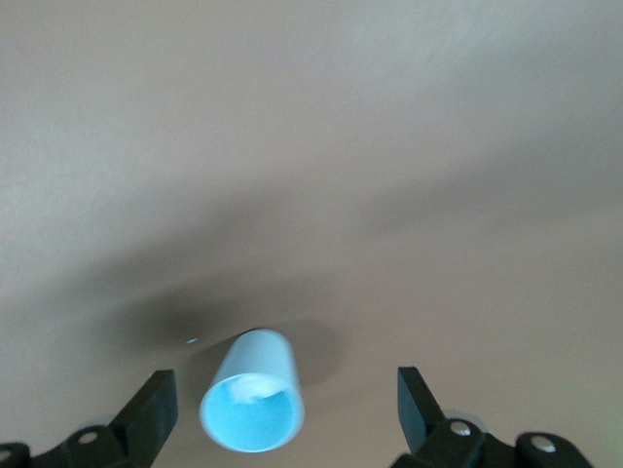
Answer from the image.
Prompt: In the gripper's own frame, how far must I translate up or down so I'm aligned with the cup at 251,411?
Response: Down 4.5 in.

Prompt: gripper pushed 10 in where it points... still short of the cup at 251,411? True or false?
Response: False.

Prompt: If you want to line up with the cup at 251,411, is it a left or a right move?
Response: Left.

